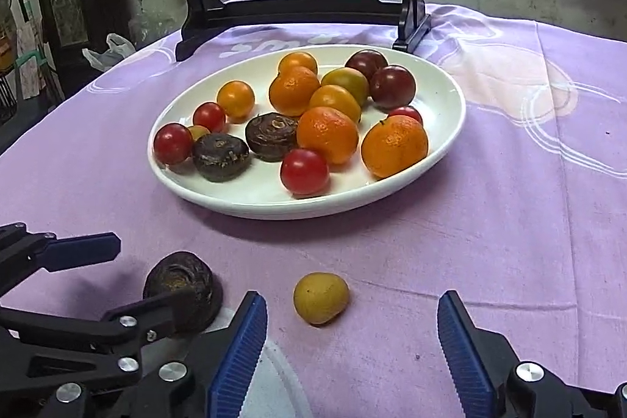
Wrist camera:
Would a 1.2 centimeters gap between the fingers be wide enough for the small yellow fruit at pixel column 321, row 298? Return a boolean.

false

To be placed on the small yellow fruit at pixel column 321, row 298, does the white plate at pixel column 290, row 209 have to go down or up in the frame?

down

